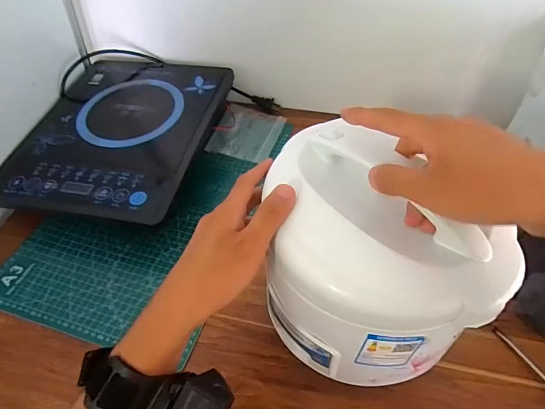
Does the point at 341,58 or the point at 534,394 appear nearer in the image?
the point at 534,394

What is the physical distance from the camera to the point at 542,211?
205mm

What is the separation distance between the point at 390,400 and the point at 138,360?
0.278 metres

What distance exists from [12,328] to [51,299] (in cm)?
5.2

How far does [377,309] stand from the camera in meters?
0.269

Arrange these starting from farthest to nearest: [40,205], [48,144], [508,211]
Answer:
1. [48,144]
2. [40,205]
3. [508,211]

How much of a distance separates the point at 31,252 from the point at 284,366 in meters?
0.393

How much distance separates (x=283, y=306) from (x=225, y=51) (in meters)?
0.513

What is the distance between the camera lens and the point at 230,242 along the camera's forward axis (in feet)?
0.919

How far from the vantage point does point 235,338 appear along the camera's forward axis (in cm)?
46.2

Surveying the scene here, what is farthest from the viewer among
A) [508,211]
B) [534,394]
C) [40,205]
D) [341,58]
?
[341,58]

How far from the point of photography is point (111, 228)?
1.868ft

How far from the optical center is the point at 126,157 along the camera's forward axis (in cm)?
55.6

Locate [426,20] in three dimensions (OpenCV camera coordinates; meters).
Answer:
(0.256, -0.305, 0.628)

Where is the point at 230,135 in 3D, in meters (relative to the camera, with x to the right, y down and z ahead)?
(-0.074, -0.124, 0.687)

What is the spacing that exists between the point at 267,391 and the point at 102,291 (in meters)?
0.250

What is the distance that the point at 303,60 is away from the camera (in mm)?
702

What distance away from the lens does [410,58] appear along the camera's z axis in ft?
2.176

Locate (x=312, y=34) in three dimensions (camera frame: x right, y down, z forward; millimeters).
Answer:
(73, -305, 682)

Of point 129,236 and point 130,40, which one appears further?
point 130,40

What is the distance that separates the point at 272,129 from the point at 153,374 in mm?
505

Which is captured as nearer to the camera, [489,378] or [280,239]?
[280,239]

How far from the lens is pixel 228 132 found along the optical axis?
691 mm
